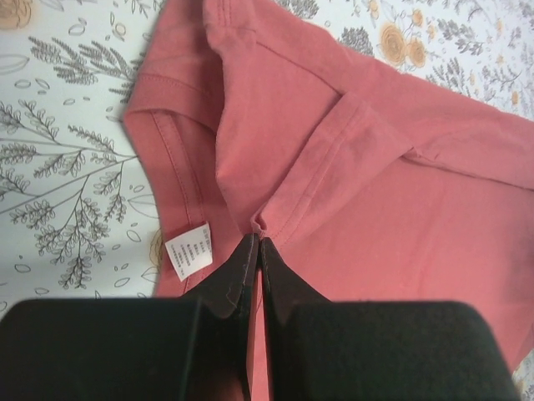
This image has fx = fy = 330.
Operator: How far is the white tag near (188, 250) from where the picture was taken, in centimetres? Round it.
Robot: It's about 20cm away.
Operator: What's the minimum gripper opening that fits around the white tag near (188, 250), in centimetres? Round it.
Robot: About 3cm, judging by the image.
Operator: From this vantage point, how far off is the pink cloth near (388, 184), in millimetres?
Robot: Maybe 318mm.
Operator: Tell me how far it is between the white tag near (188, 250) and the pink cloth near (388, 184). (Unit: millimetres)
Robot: Approximately 210mm.
